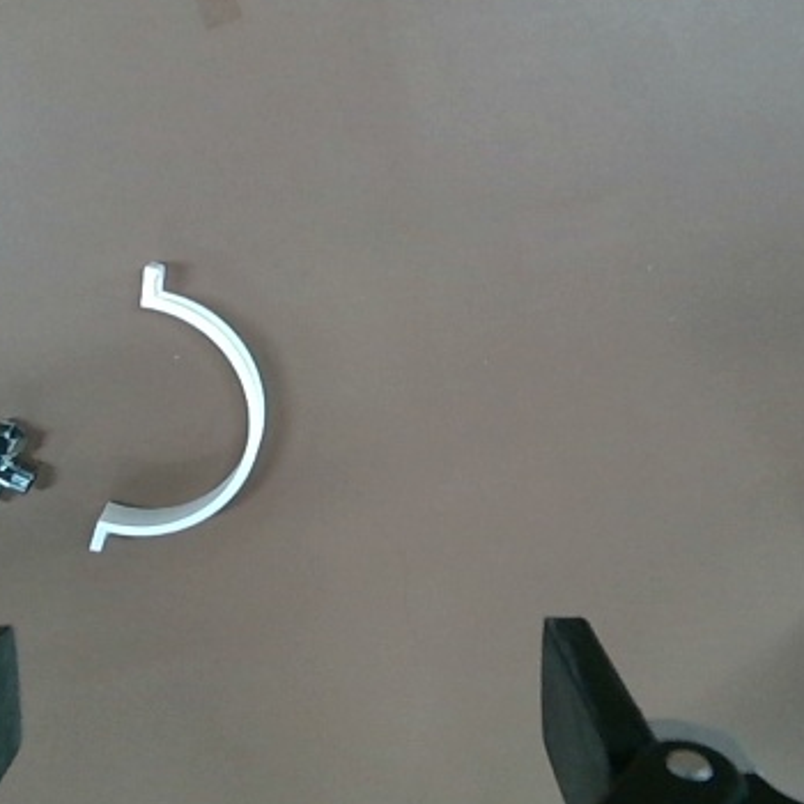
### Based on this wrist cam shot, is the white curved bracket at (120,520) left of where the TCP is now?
Yep

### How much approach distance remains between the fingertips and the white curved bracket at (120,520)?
40.1 centimetres

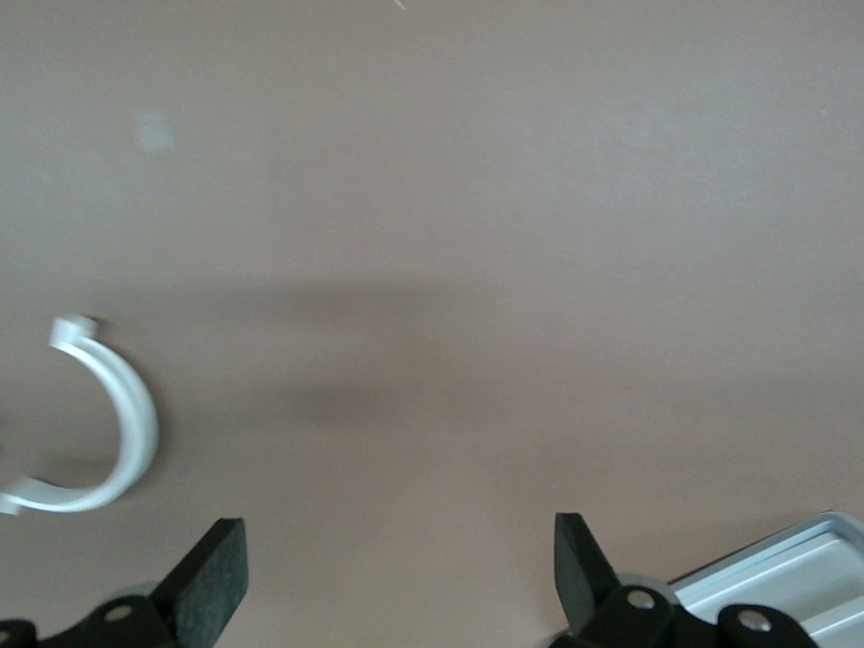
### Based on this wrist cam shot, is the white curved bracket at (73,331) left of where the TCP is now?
Yep

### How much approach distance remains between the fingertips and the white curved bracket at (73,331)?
26.2 centimetres

